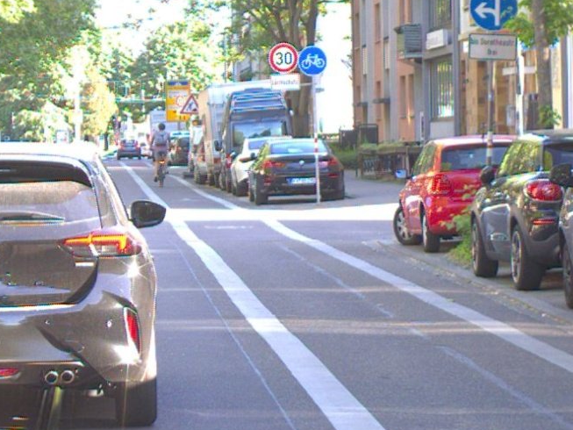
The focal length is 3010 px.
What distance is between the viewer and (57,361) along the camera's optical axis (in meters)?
14.2

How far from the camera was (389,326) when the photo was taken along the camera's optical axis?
940 inches

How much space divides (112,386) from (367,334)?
8531mm

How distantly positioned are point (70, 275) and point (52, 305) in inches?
7.3

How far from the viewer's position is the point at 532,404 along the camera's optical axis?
1701cm

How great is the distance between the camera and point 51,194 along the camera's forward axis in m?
14.5

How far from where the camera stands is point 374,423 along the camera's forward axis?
15649 millimetres

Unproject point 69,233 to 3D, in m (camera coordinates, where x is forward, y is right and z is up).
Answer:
(14.38, -1.04, -0.09)

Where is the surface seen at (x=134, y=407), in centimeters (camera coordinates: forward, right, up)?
(1475, -75, -94)

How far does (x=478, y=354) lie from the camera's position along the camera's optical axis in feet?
67.6

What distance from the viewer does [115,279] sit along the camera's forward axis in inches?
568

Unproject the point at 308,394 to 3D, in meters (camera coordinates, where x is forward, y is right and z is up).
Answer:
(17.29, 0.13, -1.02)

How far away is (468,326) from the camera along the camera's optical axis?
2370 cm

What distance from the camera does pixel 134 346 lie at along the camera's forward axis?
1434 cm
